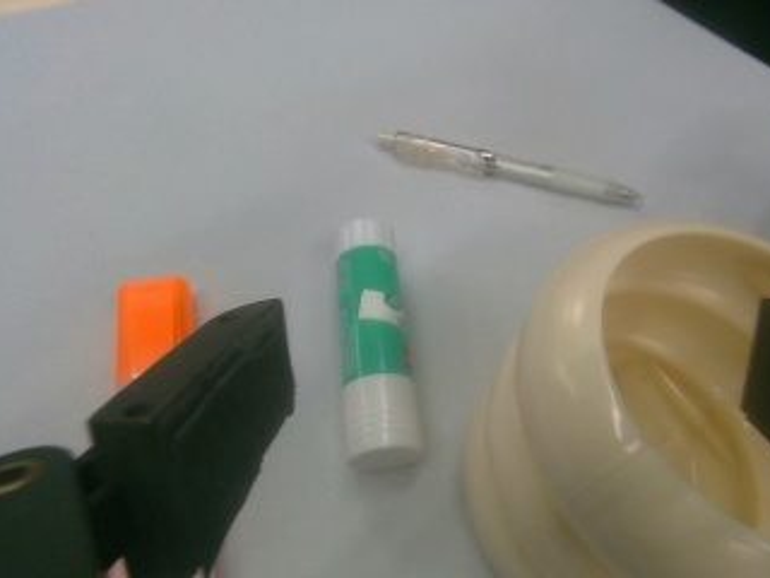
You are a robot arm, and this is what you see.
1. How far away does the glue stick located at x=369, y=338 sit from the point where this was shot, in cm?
approximately 18.6 cm
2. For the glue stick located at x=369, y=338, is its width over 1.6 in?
no
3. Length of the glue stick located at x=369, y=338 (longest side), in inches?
approximately 3.9 in
